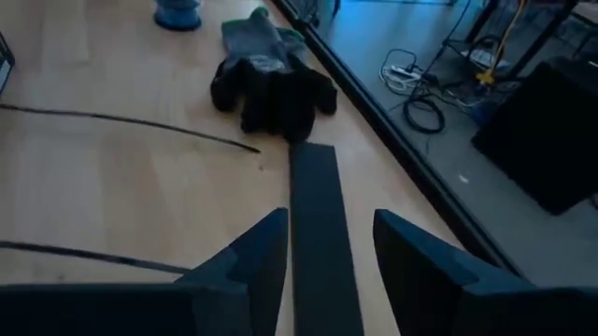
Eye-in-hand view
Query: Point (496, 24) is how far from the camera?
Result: The estimated depth of point (496, 24) from the camera is 262.6 centimeters.
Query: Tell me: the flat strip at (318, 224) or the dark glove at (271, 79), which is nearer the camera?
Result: Checking the flat strip at (318, 224) against the dark glove at (271, 79), the one with less depth is the flat strip.
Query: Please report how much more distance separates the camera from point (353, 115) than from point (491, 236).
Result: The depth of point (353, 115) exceeds that of point (491, 236) by 11.0 centimeters.
